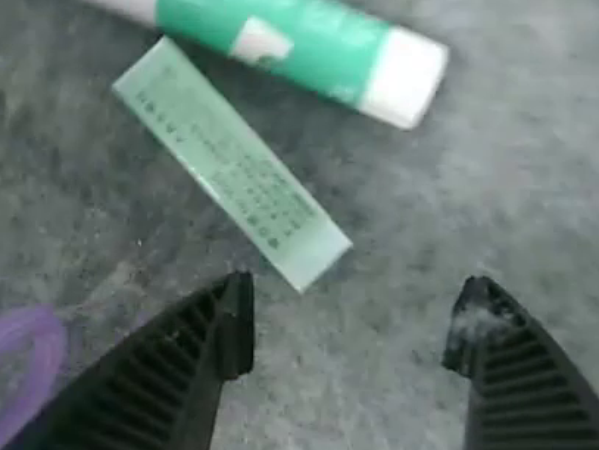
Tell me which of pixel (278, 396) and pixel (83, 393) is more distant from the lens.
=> pixel (278, 396)
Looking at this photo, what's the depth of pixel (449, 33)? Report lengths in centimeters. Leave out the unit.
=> 15.8
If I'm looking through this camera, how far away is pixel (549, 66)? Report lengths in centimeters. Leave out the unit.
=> 15.8
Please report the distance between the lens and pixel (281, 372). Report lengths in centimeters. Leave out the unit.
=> 15.8
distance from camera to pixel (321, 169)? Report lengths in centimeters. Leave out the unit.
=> 15.8
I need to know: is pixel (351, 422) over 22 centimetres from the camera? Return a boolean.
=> false
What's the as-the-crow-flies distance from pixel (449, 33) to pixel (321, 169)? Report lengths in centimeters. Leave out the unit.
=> 4.6
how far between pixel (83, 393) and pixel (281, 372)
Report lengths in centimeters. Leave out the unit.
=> 6.7
